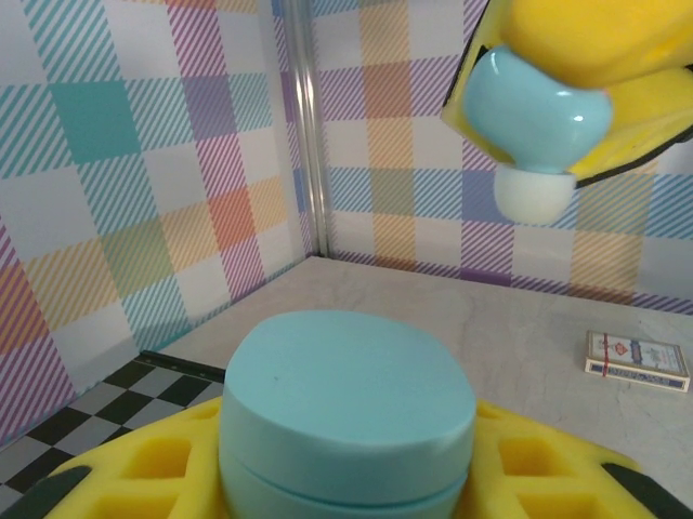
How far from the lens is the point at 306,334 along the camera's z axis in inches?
2.98

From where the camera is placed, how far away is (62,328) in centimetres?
49.9

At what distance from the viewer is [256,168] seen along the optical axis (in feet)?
2.42

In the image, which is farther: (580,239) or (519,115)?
(580,239)

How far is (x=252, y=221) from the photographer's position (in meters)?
0.75

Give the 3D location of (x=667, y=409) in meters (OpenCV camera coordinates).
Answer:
(0.308, 0.140, 0.396)

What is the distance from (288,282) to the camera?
2.434 feet

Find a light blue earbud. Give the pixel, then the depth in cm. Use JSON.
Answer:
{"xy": [533, 103], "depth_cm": 5.8}

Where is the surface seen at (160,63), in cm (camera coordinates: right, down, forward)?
(-24.0, -26.4, 56.3)

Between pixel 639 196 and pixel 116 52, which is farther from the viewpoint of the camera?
pixel 639 196

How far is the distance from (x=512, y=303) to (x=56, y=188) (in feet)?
1.96

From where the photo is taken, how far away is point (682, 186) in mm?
554

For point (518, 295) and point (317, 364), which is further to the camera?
point (518, 295)

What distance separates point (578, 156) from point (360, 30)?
0.75 m

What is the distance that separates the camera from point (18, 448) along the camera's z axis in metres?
0.37

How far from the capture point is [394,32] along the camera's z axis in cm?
68.3

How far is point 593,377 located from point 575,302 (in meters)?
0.17

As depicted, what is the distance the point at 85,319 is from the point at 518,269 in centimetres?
64.7
